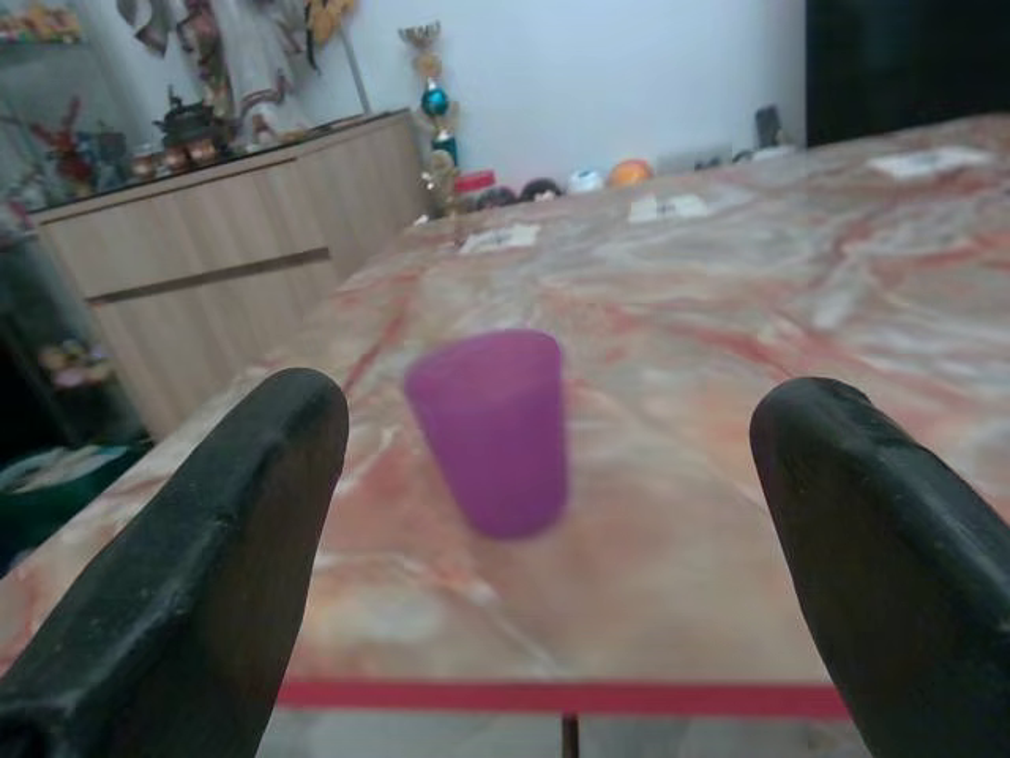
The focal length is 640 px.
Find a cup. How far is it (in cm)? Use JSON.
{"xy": [491, 428], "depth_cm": 25.3}
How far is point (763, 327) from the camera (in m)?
0.438
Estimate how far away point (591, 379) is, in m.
0.423
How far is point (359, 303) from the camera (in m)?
0.716
